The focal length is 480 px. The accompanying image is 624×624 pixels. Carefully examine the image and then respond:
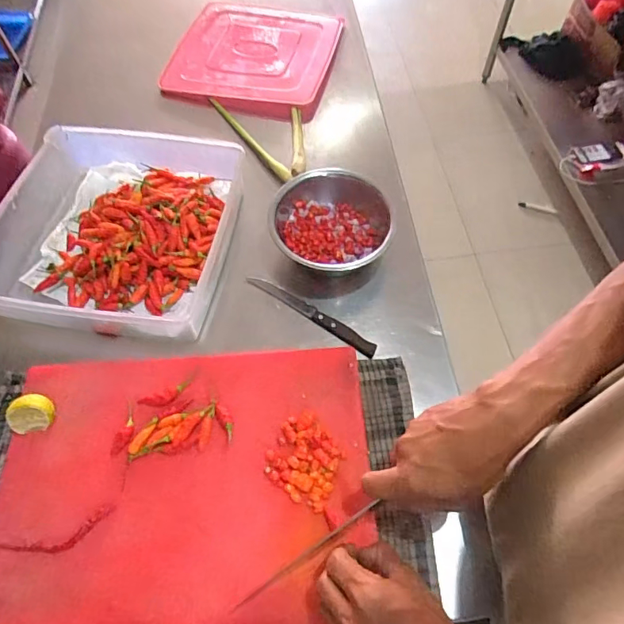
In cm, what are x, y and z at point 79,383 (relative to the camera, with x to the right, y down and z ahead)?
(-26.9, 8.2, 56.3)

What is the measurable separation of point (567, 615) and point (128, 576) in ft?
1.232

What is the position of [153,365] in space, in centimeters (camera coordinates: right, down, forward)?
(-18.6, 6.2, 56.6)

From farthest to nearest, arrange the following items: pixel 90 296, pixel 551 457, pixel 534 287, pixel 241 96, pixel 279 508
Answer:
pixel 534 287
pixel 241 96
pixel 90 296
pixel 279 508
pixel 551 457

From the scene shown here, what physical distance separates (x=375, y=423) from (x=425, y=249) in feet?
3.847

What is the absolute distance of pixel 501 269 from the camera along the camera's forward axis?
1622mm

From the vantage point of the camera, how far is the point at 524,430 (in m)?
0.376

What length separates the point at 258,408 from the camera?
0.551 meters

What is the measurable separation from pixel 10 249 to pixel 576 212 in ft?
5.613

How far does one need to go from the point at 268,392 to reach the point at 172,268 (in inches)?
8.08

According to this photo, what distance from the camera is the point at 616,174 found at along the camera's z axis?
1559mm

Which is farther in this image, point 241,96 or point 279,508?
point 241,96

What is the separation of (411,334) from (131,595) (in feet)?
1.336

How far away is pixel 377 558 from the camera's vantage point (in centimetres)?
45.3

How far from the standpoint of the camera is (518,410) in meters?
0.379

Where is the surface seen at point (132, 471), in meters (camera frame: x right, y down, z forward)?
(-0.190, 0.168, 0.518)

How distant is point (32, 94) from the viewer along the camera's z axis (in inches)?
77.84

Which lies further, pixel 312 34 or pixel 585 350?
pixel 312 34

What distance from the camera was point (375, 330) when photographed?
0.614 m

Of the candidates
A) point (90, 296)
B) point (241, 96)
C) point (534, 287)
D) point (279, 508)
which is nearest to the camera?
point (279, 508)

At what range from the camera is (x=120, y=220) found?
2.121 ft

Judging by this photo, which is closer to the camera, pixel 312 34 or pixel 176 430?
pixel 176 430

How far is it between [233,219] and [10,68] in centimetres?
184.9
